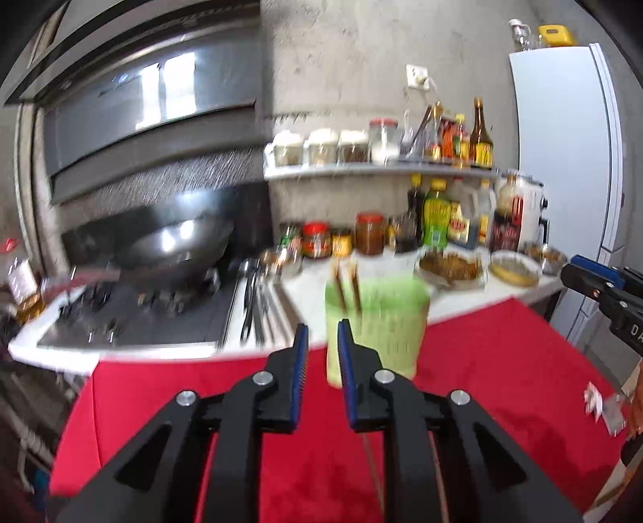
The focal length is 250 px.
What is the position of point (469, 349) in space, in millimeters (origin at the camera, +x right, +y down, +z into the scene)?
(269, 141, 375)

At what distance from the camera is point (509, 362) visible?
12.74 inches

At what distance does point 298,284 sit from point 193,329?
292mm

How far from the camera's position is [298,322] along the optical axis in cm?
50.1

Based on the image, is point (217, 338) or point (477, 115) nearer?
point (217, 338)

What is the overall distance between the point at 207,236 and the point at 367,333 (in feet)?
1.84

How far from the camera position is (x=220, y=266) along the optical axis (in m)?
0.75

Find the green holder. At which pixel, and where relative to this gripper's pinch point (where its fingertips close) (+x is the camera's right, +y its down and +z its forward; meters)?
(376,322), offset (0.069, 0.029, 0.168)

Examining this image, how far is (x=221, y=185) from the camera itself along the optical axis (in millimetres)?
683

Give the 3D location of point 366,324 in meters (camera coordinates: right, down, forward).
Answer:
(0.057, 0.067, 0.300)

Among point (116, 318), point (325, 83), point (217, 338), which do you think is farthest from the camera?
point (325, 83)

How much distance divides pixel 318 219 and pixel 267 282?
27.3 centimetres

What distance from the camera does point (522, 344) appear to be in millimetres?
351

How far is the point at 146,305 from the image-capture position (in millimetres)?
545

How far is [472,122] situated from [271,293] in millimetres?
956

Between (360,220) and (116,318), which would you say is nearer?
(116,318)

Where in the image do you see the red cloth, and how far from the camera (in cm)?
(502, 362), 32.7 cm

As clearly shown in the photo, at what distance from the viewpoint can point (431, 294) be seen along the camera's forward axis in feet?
1.83

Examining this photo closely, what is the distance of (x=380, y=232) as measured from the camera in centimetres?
75.3

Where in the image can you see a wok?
(181, 250)

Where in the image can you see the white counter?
[462,300]
